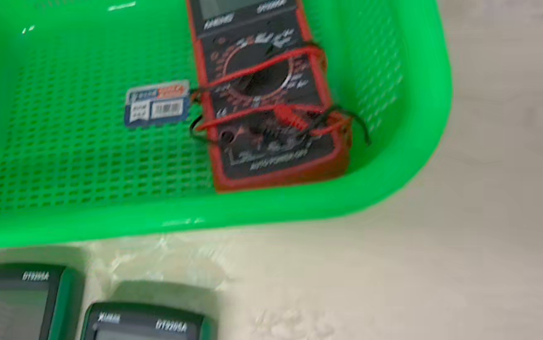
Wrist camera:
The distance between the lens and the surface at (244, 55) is 0.31 m.
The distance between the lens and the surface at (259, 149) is 0.27 m.
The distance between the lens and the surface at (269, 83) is 0.29 m.
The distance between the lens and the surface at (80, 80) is 0.36 m.
